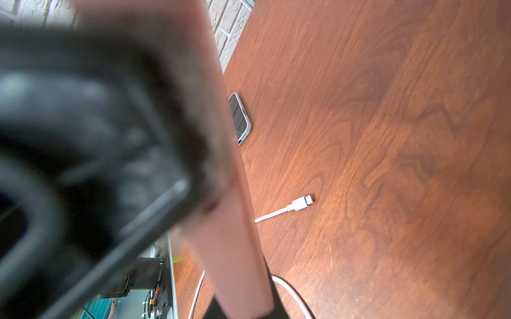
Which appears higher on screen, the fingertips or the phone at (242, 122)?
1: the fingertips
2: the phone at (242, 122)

2: the phone at (242, 122)

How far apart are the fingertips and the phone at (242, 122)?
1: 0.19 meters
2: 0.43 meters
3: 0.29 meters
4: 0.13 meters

3: 0.29 meters

